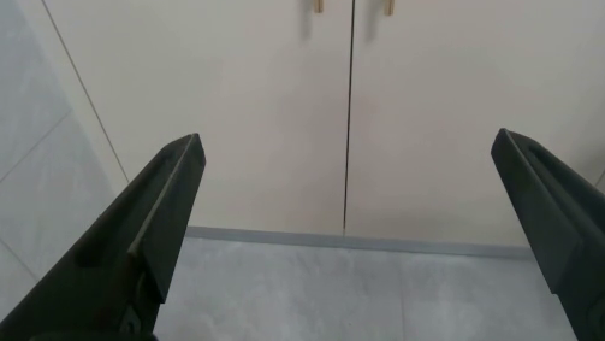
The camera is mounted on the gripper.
Q: What distance is the cabinet doors at pixel 359,74 from the camera at (m)? Answer in JSON.
A: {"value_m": 0.478}
Q: How far does the camera sit from the point at 298,15 (m)? Answer in JSON.
A: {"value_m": 0.436}
Q: So how far away from us is the point at 261,328 in this picture (m)? Answer in JSON.
A: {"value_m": 0.711}
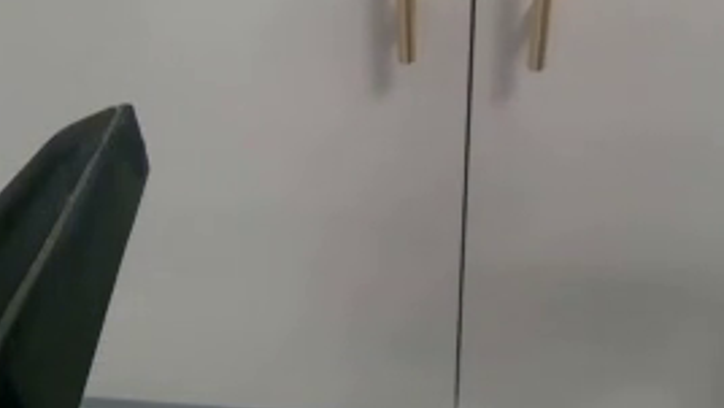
Q: What distance is the point at 236,363 from the camera at (m)? Answer in JSON.
A: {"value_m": 0.780}
Q: How far does the camera sit from the cabinet doors at pixel 479,295 (m)? Answer in JSON.
A: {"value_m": 0.676}
Q: So how far away from us is the point at 595,144 in this picture (m)? Answer in JSON.
A: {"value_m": 0.553}
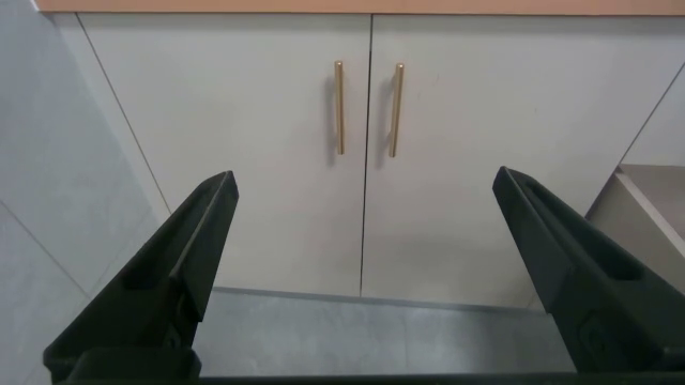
Q: What distance is the cabinet doors at pixel 450,193 from the camera at (m)? Answer in JSON.
A: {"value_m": 0.565}
Q: How far does the camera sit from the point at 78,174 (m)? Answer in JSON.
A: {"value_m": 0.505}
Q: So how far away from us is the point at 287,141 in this picture (m)? Answer in JSON.
A: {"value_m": 0.519}
